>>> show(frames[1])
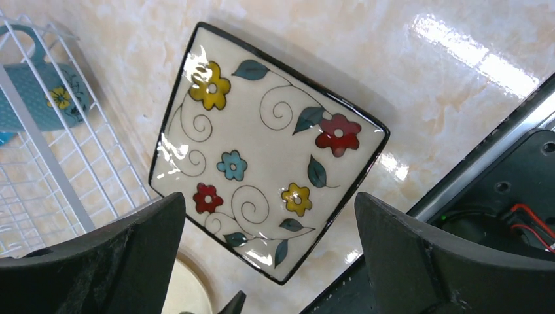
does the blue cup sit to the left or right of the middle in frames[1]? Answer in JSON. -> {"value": "left"}
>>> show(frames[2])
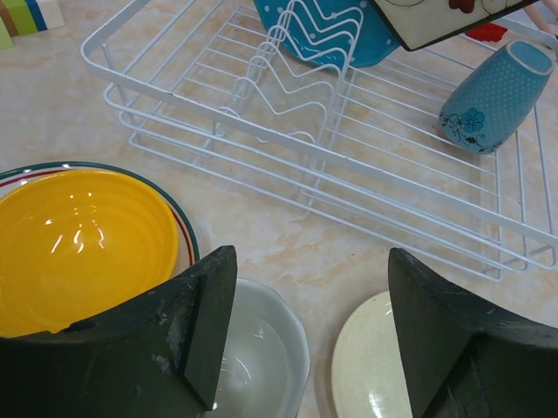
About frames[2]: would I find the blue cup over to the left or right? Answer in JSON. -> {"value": "right"}
